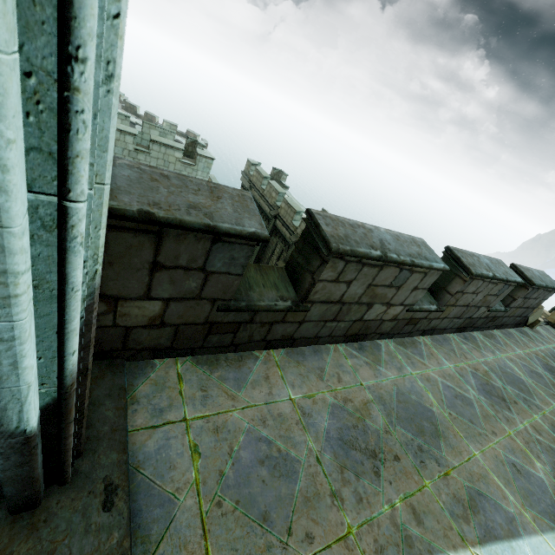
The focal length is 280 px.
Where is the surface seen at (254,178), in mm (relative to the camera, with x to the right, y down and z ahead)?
(-1980, -8554, 23906)

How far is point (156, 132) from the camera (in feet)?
65.4

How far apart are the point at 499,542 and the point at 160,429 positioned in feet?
11.6

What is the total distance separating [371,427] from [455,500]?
3.42 ft

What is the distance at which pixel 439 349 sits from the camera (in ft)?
18.0

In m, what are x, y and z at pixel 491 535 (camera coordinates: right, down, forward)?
(2.16, 2.61, 2.80)

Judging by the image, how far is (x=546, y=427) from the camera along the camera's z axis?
4.79 meters

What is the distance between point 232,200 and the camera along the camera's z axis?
2.47 metres

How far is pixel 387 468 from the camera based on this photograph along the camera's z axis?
2.93m

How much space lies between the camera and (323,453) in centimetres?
278

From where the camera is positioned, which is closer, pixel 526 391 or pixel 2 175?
pixel 2 175

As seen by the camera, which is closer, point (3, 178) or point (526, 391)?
point (3, 178)

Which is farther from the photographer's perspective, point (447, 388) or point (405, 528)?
point (447, 388)

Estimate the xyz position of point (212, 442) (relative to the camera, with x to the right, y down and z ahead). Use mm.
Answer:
(-575, 1450, 2436)

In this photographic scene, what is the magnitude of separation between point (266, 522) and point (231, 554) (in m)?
0.33

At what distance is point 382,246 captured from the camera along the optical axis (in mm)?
3422

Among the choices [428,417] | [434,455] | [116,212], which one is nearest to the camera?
[116,212]

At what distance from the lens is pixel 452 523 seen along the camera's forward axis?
108 inches

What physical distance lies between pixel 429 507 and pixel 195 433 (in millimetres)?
2448

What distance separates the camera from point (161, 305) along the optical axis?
2.43 metres

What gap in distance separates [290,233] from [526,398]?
14.9 metres

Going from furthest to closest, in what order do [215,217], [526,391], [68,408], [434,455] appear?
[526,391]
[434,455]
[215,217]
[68,408]

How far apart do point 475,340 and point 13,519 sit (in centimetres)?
792
